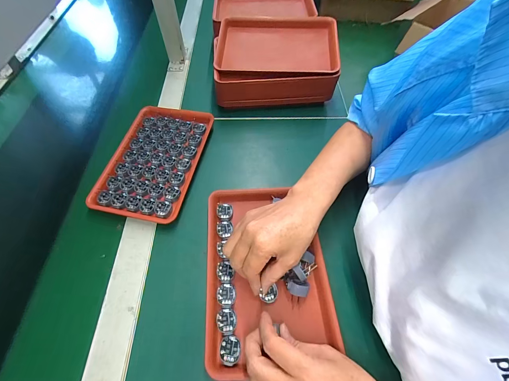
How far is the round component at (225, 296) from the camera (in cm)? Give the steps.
Endpoints: (226, 283), (226, 307)
Actual size ≈ 3.1 cm
Apparent size = 307 - 283 = 24 px
Focal length ≈ 260 px
Distance from the camera = focal length * actual size / apparent size = 260 * 3.1 / 24 = 33.6 cm
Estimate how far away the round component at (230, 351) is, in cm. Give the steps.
Endpoints: (230, 335), (230, 366)
Actual size ≈ 3.8 cm
Apparent size = 366 - 335 = 31 px
Distance from the camera = focal length * actual size / apparent size = 260 * 3.8 / 31 = 31.9 cm
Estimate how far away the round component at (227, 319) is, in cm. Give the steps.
Endpoints: (226, 308), (226, 333)
Actual size ≈ 3.1 cm
Apparent size = 333 - 308 = 25 px
Distance from the camera = focal length * actual size / apparent size = 260 * 3.1 / 25 = 32.2 cm
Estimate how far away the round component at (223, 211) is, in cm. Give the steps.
Endpoints: (216, 211), (233, 211)
Actual size ≈ 2.7 cm
Apparent size = 233 - 216 = 17 px
Distance from the camera = focal length * actual size / apparent size = 260 * 2.7 / 17 = 41.3 cm
